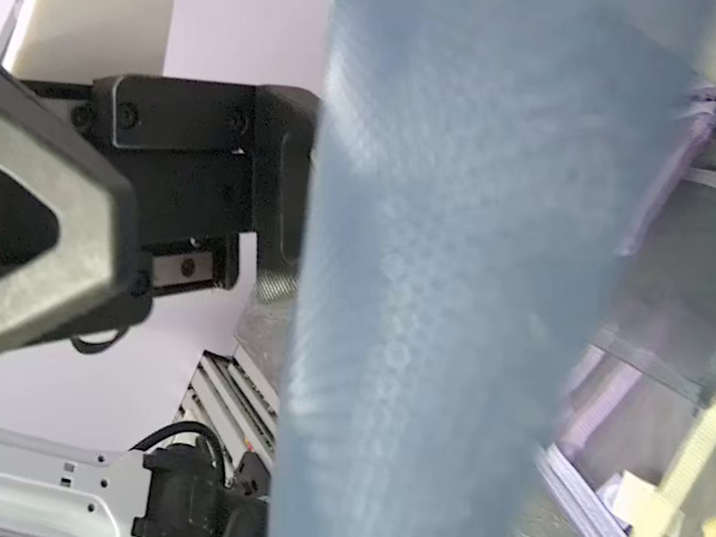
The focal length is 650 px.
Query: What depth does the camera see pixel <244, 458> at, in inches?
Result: About 27.3 inches
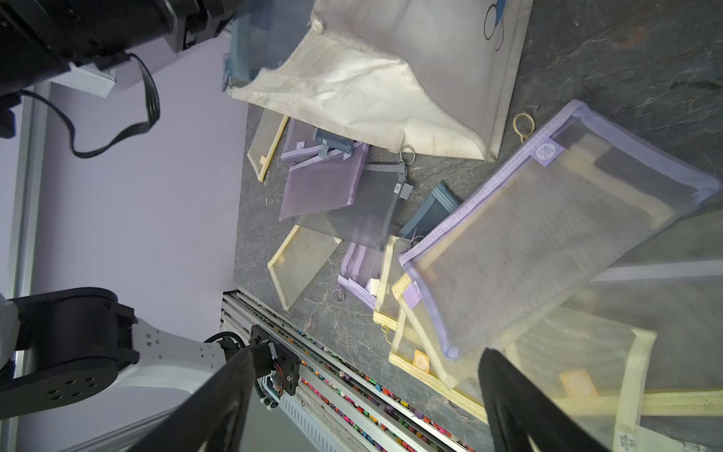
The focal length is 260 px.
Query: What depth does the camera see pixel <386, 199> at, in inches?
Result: About 14.2 inches
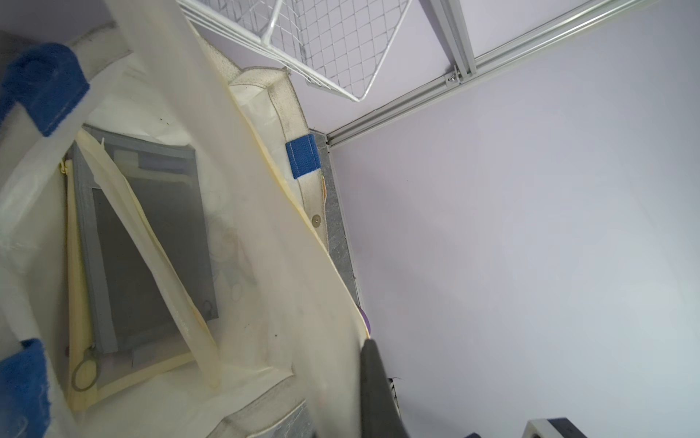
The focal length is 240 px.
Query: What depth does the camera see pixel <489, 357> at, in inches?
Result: About 24.2 inches
